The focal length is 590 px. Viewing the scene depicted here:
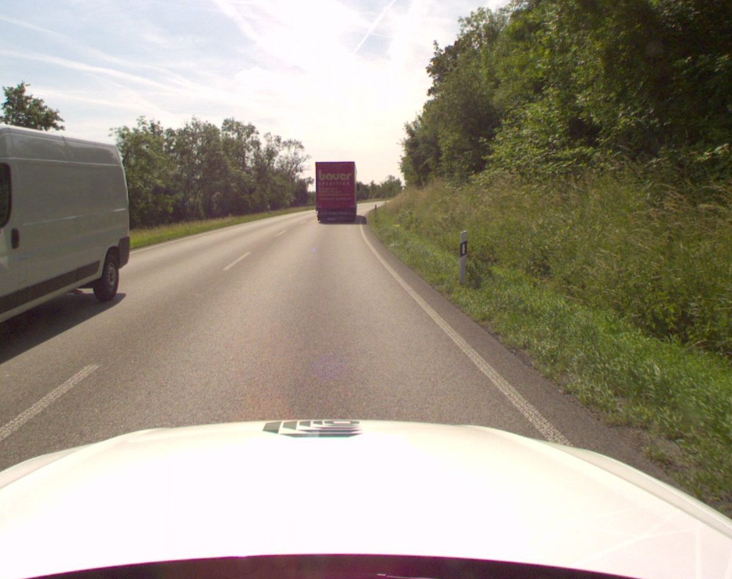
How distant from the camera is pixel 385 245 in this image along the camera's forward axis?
64.3 feet

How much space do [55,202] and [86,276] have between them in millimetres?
1486

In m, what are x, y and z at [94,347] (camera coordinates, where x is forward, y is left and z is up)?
(6.24, 2.96, -0.61)

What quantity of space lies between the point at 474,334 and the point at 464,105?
22717mm

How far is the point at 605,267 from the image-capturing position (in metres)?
8.23

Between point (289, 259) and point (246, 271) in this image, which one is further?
point (289, 259)

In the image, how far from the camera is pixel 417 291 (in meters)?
10.1

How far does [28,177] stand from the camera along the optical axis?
6376mm

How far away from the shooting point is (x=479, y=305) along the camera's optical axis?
27.7 feet

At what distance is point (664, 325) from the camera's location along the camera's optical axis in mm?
7018

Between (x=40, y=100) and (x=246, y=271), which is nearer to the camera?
(x=246, y=271)

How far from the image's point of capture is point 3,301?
5.85 m

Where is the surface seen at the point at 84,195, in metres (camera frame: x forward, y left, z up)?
(7.88, 4.03, 1.29)

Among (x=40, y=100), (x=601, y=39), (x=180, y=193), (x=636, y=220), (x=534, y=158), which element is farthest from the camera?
(x=180, y=193)

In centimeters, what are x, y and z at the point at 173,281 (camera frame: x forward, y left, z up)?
(1117, 378, 15)

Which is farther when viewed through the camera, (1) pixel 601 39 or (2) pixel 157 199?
(2) pixel 157 199

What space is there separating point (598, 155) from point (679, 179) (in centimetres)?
610

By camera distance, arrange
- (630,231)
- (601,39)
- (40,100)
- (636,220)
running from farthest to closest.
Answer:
(40,100) → (601,39) → (636,220) → (630,231)

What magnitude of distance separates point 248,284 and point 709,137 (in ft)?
28.2

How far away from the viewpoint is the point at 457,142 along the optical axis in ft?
98.3

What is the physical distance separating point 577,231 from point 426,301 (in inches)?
126

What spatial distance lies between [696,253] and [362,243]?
1354 cm

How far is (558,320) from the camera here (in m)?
7.17
